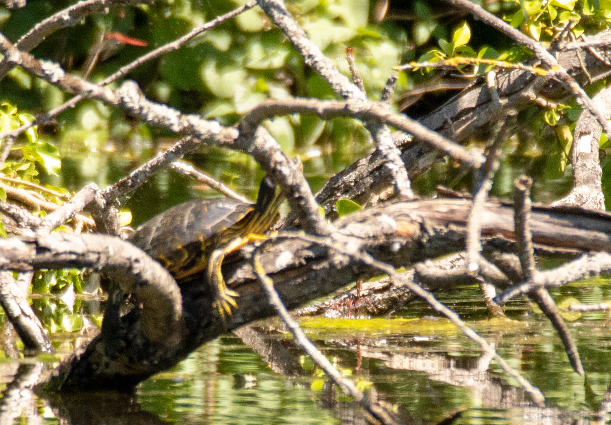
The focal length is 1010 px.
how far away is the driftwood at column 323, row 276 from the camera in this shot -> about 1.54 metres
